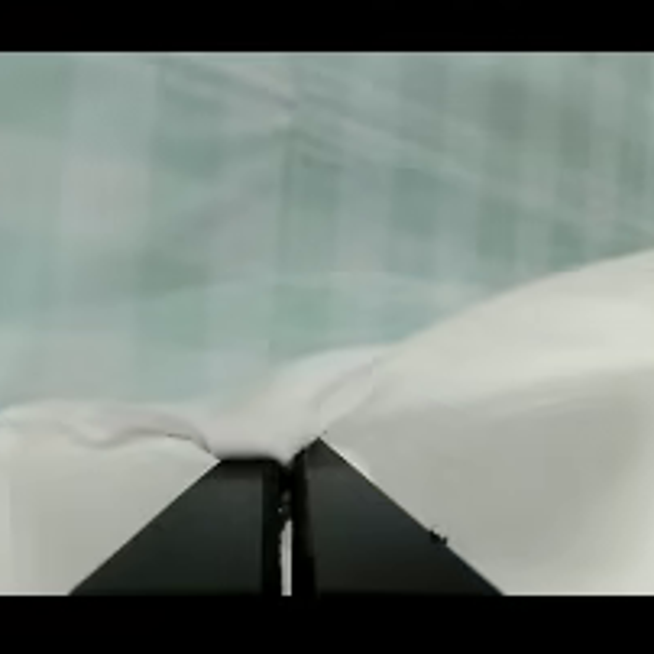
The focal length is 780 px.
distance camera to point <380, 221> (cm) = 45.4
distance camera to point <215, 118> (cm) = 38.6
distance camera to point <134, 82> (cm) = 36.0
distance camera to point <166, 189> (cm) = 36.9
distance camera to point <101, 202> (cm) = 34.8
distance camera to point <24, 247> (cm) = 32.6
depth of point <289, 335> (cm) = 41.1
Euclidean distance point <166, 189> to point <101, 202> (cm) = 3.4
